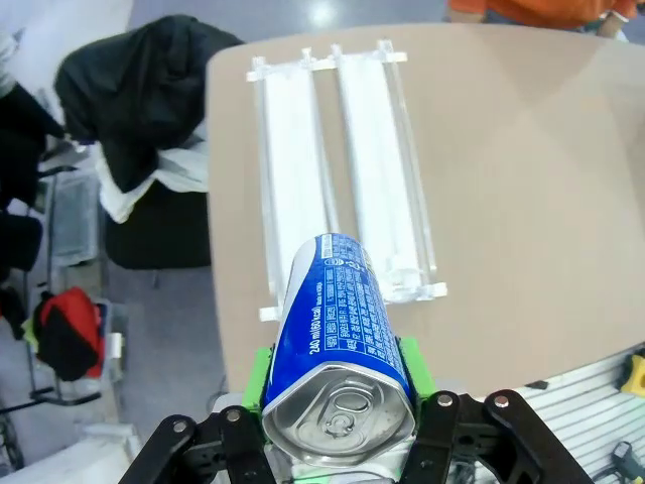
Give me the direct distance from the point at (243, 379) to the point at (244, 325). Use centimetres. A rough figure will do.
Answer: 8 centimeters
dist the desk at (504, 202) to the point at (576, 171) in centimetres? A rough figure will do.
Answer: 15 centimeters
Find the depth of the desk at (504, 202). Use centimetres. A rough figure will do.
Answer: 48 centimeters
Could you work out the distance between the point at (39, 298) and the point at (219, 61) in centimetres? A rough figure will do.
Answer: 145 centimeters
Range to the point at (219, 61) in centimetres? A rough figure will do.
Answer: 54 centimeters
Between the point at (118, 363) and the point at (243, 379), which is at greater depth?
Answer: the point at (118, 363)
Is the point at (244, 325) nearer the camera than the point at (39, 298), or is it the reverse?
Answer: the point at (244, 325)
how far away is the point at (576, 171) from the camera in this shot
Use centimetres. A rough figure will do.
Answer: 48 centimeters
